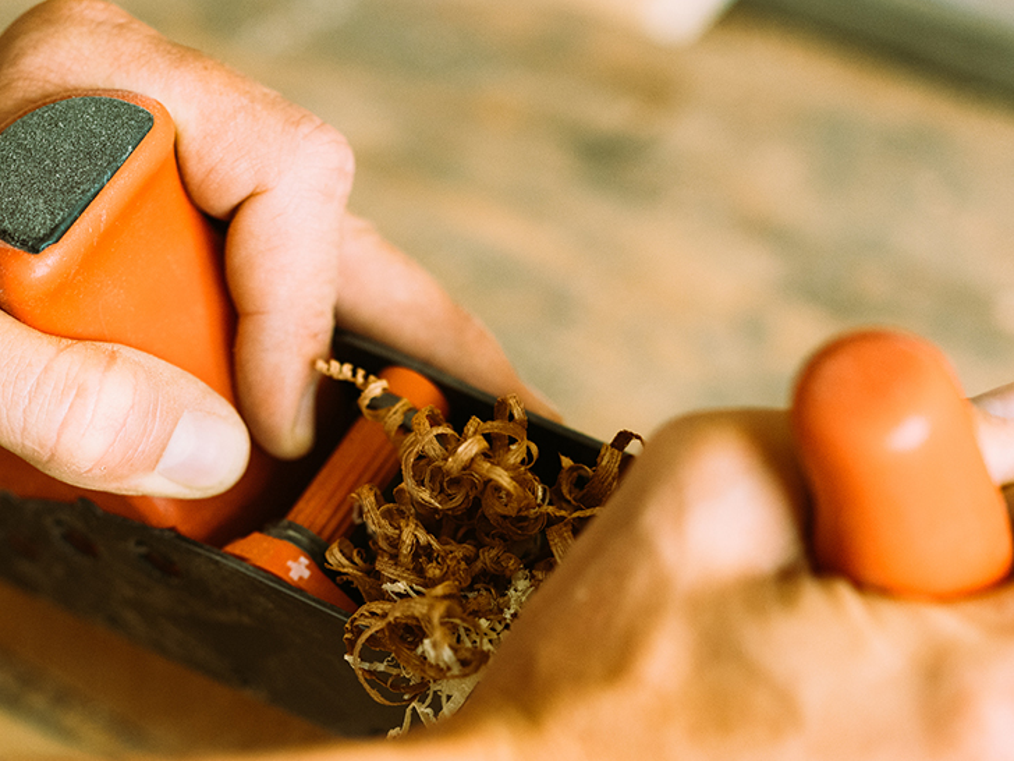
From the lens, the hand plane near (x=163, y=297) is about 40.3 centimeters away.
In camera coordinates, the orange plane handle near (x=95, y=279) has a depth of 38.7 centimeters.
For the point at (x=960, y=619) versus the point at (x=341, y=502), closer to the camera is the point at (x=960, y=619).
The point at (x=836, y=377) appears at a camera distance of 29.3 centimeters.
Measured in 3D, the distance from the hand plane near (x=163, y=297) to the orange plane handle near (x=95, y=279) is 2.0 centimeters.
